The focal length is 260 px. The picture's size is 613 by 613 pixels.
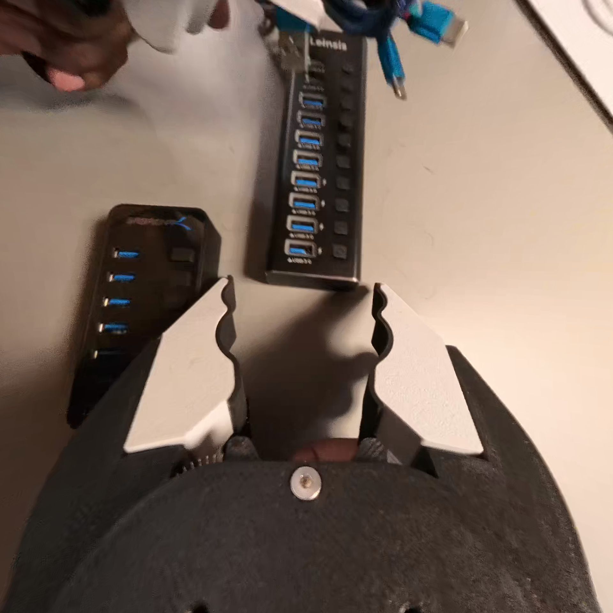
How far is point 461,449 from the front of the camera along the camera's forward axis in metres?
0.061

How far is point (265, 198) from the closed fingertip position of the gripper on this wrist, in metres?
0.062

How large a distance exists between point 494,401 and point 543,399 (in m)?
0.123

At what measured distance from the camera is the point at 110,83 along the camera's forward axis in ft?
0.562

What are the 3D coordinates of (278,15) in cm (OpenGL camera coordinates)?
(-1.1, 11.2, -9.9)

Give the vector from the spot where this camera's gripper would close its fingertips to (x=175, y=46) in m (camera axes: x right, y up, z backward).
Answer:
(-0.055, 0.097, 0.044)

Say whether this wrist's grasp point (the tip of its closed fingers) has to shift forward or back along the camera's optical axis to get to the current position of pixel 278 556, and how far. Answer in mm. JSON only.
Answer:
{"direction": "back", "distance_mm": 112}

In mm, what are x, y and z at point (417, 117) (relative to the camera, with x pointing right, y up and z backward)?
(81, 137, -187)

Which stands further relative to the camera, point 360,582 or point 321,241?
point 321,241

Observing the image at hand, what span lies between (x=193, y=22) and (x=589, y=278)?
0.276 metres

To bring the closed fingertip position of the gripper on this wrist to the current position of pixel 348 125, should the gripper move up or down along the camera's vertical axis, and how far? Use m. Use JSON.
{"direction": "up", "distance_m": 0.092}

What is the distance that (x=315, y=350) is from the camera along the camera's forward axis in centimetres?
14.8

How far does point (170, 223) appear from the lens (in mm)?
134

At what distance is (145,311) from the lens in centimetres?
12.3

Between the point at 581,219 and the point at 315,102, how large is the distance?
0.200 meters

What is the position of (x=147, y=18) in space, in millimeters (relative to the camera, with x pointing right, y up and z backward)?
(-64, 115, -103)

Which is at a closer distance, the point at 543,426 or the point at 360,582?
the point at 360,582

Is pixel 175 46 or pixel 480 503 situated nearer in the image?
pixel 480 503

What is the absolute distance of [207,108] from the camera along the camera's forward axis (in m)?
0.174

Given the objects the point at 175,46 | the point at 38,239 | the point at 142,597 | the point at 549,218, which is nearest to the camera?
the point at 142,597

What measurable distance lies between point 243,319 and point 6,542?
0.145 m

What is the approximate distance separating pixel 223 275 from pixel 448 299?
0.457 ft

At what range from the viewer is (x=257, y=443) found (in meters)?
0.135

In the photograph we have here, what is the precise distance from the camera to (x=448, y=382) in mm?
78

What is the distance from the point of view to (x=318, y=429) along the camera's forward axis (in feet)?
0.457

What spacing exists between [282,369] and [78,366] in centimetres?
9.4

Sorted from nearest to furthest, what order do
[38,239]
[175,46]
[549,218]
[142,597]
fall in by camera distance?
[142,597]
[175,46]
[38,239]
[549,218]
